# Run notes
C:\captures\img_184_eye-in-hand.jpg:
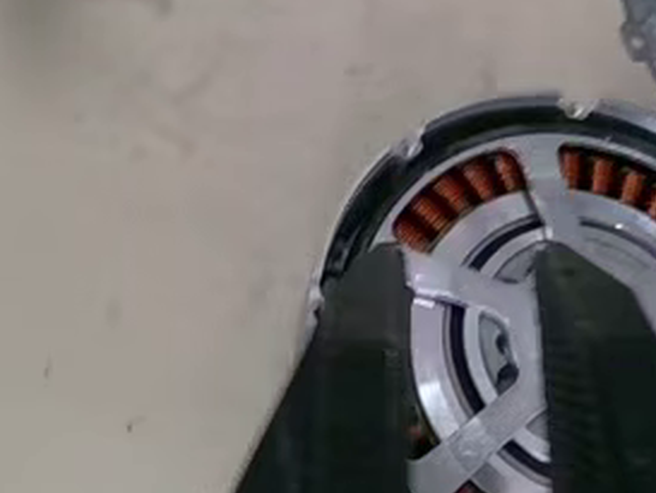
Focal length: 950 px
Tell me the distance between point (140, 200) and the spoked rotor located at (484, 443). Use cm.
9.4 centimeters
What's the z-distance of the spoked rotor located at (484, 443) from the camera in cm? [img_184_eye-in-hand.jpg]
11.8 centimeters
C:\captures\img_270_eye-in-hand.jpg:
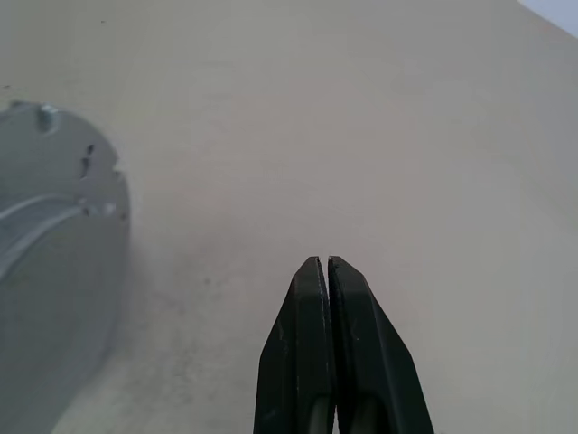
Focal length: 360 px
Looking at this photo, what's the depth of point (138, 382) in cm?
13.1 centimeters
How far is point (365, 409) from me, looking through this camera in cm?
6.0 centimeters
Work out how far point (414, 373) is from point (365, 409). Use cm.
1.1 centimeters
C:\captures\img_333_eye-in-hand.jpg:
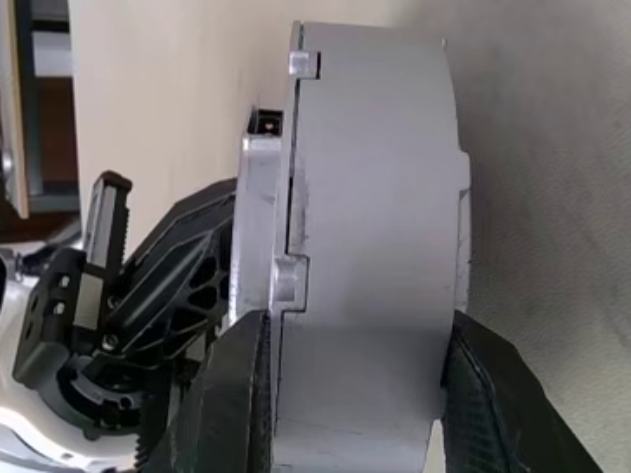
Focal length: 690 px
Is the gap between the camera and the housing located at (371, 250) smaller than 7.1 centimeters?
no
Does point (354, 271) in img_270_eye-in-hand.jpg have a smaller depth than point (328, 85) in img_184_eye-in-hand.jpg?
yes
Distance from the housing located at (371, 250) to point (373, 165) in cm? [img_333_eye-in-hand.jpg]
1.2 centimeters
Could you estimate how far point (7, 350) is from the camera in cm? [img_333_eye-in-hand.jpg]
20.7 centimeters
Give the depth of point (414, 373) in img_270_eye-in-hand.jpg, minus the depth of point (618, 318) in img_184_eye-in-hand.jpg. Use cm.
-2.1 centimeters
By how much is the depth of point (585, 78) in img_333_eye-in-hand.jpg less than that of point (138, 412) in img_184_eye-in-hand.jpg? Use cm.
4.7 centimeters
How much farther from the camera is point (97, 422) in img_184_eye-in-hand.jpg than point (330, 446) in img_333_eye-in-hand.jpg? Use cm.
7.4 centimeters
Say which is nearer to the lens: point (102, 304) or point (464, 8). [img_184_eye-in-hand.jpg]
point (102, 304)
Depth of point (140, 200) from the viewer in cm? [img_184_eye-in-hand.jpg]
18.7 centimeters
